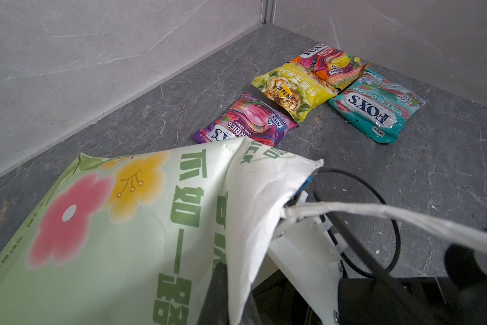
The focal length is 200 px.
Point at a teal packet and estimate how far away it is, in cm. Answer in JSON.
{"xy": [377, 103], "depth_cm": 39.0}
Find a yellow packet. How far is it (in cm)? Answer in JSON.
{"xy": [291, 85], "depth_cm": 40.2}
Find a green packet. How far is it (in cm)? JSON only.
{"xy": [98, 277], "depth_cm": 12.0}
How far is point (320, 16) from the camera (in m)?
0.602
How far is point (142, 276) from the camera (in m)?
0.117
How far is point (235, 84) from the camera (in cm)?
48.7
